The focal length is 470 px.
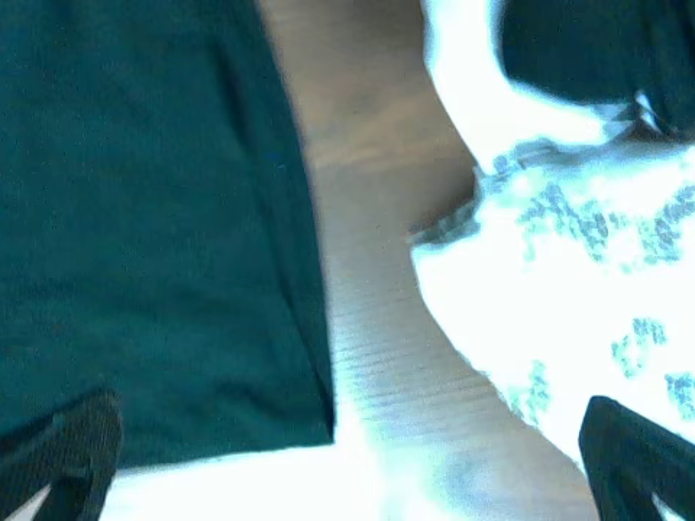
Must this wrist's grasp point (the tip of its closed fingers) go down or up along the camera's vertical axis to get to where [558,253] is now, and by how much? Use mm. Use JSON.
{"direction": "up", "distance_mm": 37}

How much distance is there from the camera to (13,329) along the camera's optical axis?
265 millimetres

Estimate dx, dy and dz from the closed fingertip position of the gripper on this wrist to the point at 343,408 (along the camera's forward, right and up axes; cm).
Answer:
(17.9, -0.2, -5.2)

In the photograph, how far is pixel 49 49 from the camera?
0.793 ft

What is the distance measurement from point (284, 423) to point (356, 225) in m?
0.123

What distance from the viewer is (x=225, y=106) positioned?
0.813ft

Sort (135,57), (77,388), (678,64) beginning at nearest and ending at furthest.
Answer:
(678,64), (135,57), (77,388)

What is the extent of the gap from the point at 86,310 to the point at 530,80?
0.265 metres

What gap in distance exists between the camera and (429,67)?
0.245 m

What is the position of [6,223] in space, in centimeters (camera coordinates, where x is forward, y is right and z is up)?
(25.6, -18.7, 2.0)

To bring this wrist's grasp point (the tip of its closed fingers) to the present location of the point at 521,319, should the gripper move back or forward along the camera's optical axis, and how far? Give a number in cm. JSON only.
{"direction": "forward", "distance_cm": 12.7}

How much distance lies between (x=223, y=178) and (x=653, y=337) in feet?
0.769

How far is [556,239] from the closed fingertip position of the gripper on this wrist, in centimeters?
15.2

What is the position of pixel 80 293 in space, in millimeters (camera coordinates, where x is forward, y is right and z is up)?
(263, -150, -18)

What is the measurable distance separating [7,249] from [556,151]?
0.979 ft

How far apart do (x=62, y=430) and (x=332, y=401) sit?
207mm

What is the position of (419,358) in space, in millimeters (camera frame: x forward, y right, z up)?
(270, 41, -56)

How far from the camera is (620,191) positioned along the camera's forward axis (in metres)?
0.212

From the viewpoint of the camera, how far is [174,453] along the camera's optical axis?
0.278 m

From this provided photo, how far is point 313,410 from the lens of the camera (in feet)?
0.899

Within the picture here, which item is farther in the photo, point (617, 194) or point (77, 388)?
point (77, 388)

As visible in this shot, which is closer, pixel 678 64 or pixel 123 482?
pixel 678 64

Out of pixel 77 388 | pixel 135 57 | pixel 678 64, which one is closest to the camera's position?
pixel 678 64

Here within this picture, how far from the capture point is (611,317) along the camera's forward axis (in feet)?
0.740

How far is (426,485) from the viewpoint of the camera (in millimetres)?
282

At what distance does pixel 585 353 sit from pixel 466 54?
159 mm

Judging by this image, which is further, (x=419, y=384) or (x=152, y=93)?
(x=419, y=384)
